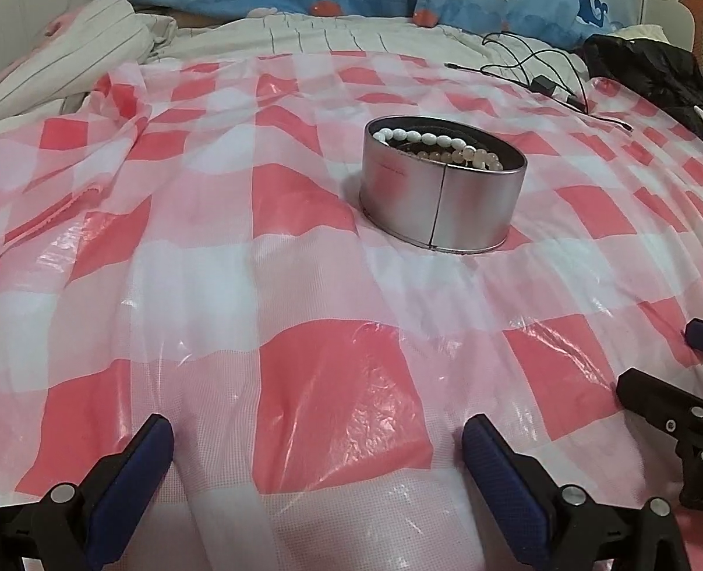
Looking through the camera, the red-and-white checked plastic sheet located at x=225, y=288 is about 5 inches away.
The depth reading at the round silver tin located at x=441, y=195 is 7 inches.
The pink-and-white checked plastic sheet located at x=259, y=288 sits 6 inches from the camera.
